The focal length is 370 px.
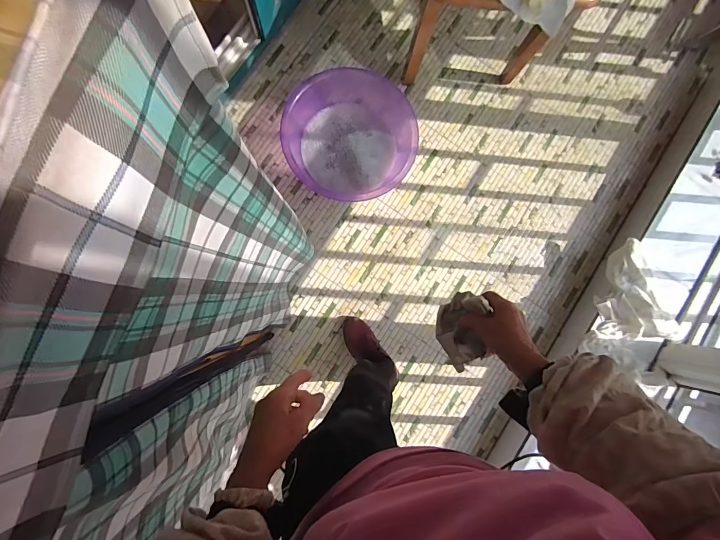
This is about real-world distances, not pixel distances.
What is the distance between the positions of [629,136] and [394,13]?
0.936m

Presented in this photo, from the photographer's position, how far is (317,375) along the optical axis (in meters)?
1.143

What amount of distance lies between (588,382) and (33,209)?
0.432 m

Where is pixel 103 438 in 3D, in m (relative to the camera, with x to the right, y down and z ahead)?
(-0.226, 0.149, 0.327)

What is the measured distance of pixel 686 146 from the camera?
1218mm

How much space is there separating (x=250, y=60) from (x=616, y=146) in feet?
4.188

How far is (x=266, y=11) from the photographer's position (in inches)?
41.84

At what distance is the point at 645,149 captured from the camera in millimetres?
1308

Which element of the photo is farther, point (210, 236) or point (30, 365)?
point (210, 236)

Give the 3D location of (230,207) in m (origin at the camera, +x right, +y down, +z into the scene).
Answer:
(-0.154, -0.074, 0.445)

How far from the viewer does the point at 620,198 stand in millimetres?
1286

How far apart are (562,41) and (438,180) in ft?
2.355

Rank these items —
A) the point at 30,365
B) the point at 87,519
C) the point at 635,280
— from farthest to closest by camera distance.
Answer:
1. the point at 635,280
2. the point at 87,519
3. the point at 30,365

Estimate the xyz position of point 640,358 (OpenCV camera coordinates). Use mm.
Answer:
(841, 267, 1084)

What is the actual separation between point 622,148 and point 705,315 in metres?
0.614

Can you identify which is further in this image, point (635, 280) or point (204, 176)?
point (635, 280)

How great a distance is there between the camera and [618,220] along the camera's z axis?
1.266 m

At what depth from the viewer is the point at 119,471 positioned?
1.122 ft

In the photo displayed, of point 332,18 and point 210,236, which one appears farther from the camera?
point 332,18

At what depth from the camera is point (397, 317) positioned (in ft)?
3.838

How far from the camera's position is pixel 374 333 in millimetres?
1148

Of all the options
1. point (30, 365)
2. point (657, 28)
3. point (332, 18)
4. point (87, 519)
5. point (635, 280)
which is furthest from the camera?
point (657, 28)

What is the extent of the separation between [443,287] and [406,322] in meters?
0.168
